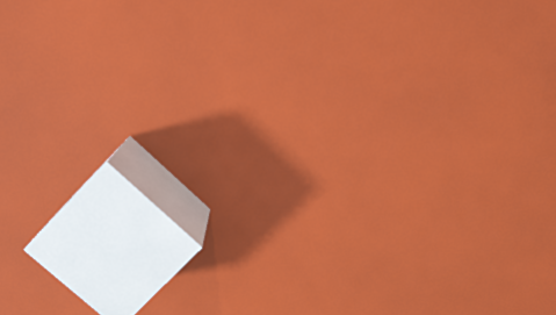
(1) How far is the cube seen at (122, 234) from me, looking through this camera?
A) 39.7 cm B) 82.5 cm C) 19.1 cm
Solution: C
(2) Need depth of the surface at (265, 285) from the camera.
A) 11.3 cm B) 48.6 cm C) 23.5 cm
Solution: C
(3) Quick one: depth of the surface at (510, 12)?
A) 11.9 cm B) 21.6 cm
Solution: B
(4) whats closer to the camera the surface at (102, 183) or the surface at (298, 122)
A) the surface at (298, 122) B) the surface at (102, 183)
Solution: B
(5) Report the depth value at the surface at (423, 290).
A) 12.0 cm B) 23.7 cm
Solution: B
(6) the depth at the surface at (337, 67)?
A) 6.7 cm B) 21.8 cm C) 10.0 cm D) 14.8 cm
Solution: B
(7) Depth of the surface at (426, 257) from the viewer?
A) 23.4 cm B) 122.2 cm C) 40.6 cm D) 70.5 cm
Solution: A
